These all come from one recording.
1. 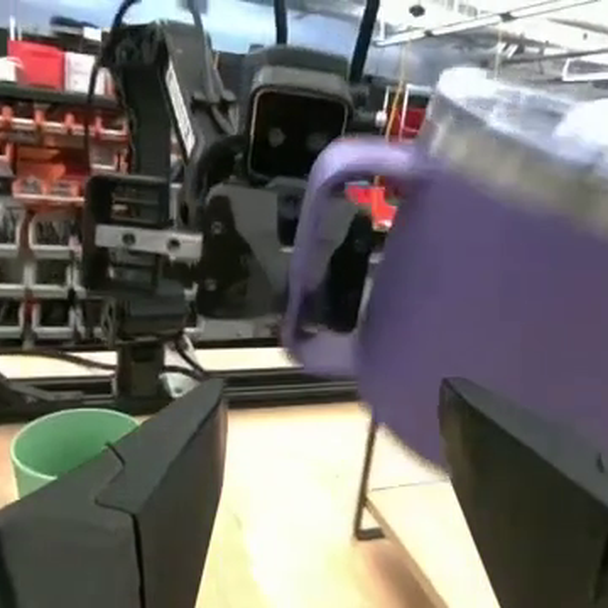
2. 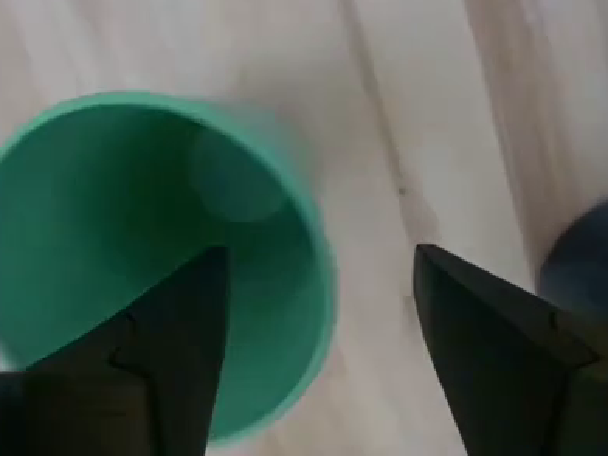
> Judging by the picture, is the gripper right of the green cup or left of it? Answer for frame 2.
Right.
